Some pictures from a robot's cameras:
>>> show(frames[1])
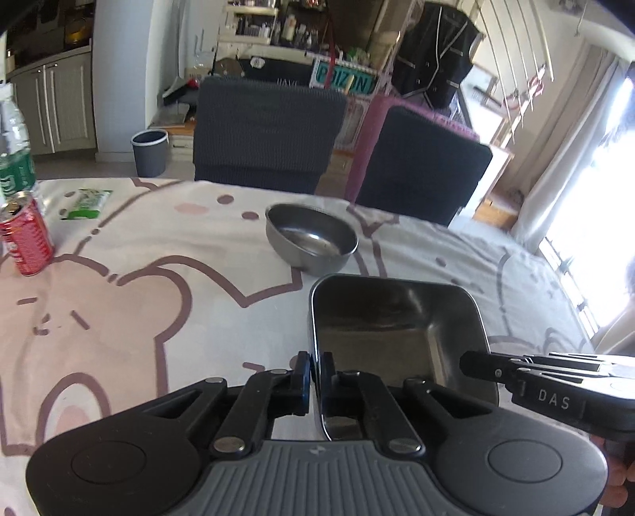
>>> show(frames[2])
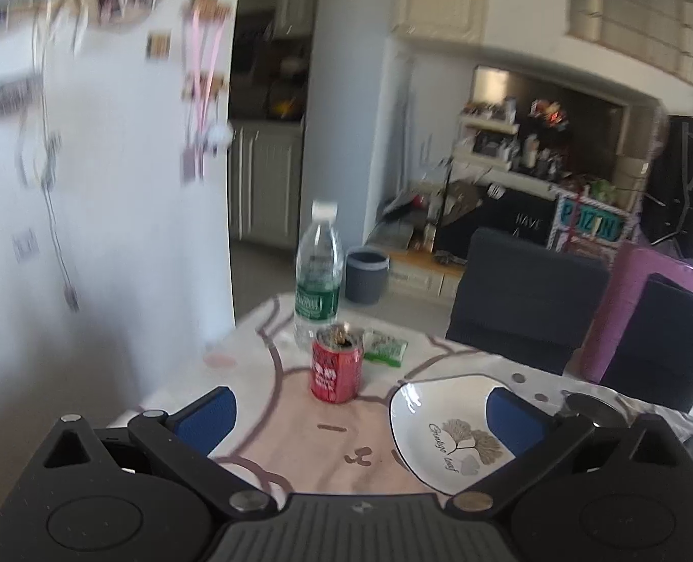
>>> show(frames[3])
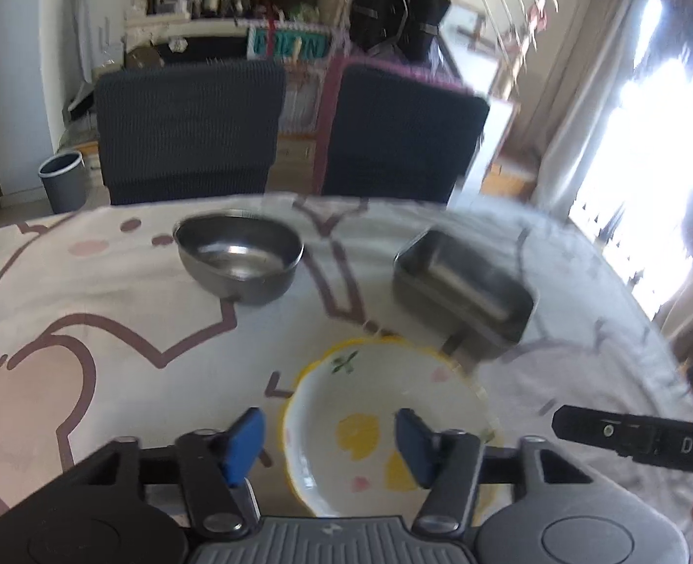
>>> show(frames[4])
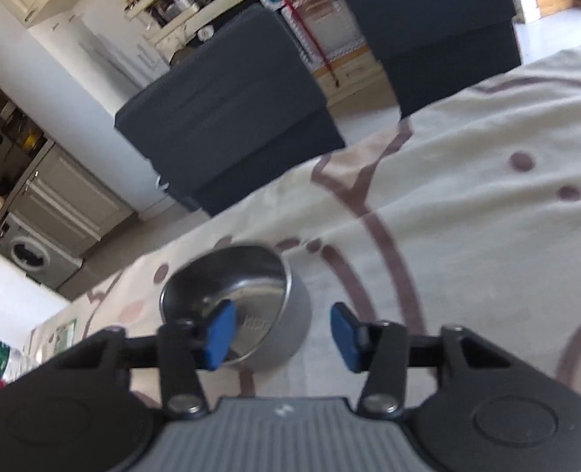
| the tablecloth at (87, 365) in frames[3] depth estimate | 0.23 meters. |
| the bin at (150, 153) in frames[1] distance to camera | 1.42 meters. |
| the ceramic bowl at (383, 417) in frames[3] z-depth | 0.25 meters. |
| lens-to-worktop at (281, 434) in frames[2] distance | 0.43 meters. |
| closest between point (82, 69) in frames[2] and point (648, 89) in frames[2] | Point (82, 69) in frames[2]. |
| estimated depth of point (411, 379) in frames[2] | 0.54 meters. |
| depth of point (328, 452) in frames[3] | 0.22 meters. |
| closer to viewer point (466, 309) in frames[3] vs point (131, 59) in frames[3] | Point (466, 309) in frames[3]. |
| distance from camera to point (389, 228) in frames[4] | 0.21 meters. |
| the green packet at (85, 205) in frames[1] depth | 0.32 meters. |
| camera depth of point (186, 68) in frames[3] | 0.56 meters. |
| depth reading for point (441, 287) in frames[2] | 2.09 meters. |
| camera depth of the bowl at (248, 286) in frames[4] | 0.21 meters. |
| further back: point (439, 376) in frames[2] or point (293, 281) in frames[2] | Point (293, 281) in frames[2]. |
